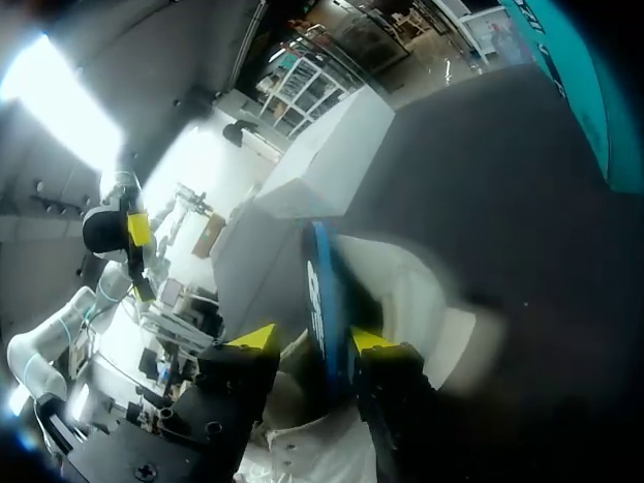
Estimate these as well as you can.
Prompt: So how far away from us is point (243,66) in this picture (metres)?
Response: Roughly 3.615 metres from the viewpoint.

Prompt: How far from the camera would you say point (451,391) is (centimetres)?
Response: The camera is 11.1 centimetres from point (451,391).

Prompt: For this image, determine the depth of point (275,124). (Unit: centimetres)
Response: Roughly 427.7 centimetres.

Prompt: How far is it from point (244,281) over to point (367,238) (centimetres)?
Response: Looks like 48.6 centimetres.

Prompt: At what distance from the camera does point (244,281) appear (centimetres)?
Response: Somewhere near 64.6 centimetres.

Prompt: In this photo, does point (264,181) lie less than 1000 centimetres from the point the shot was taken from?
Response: Yes.

